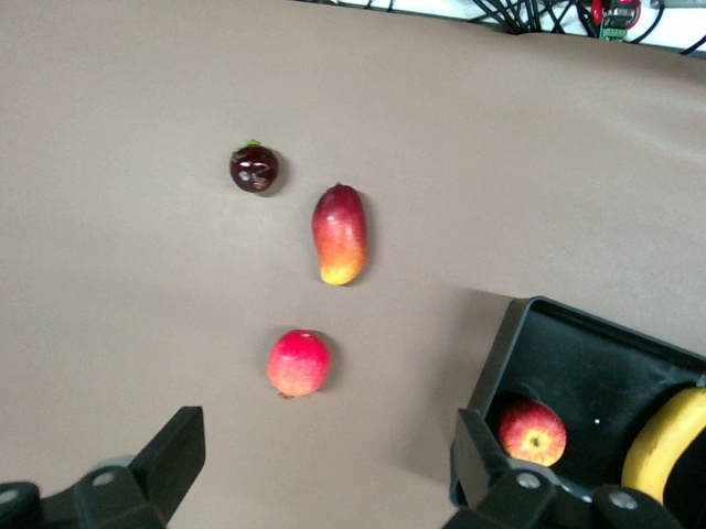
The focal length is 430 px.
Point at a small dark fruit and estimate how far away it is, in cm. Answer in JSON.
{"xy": [254, 162], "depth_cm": 52.2}
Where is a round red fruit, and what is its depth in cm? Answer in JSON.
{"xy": [298, 364], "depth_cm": 50.0}
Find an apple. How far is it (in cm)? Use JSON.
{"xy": [531, 432], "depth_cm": 46.5}
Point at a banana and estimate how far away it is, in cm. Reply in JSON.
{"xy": [677, 423], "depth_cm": 47.5}
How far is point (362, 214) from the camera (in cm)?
51.7
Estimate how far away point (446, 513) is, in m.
0.551
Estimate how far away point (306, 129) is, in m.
0.561
